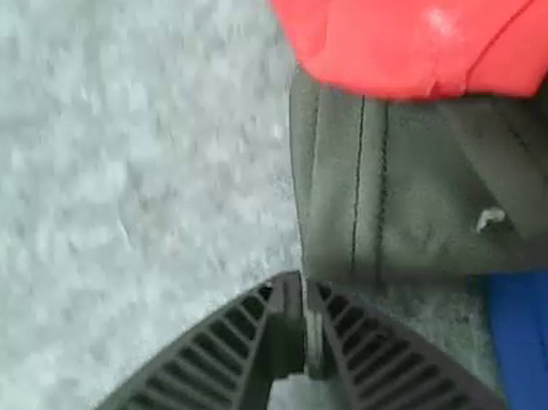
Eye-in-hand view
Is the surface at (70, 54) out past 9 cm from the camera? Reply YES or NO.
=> YES
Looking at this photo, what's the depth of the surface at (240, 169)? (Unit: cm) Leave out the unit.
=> 17.7
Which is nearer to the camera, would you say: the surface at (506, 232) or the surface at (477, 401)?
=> surface at (477, 401)
